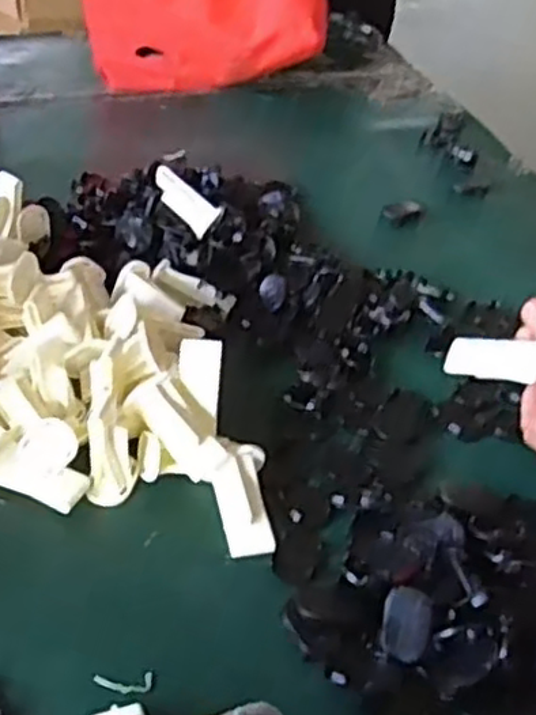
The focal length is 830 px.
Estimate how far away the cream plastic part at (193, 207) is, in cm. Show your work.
Edges: (155, 172), (215, 225)
True size: about 7.8 cm
Size in the image = sqrt((215 - 155)^2 + (225 - 172)^2) = 80 px
Distance = focal length * true size / size in the image = 830 * 7.8 / 80 = 80.9 cm
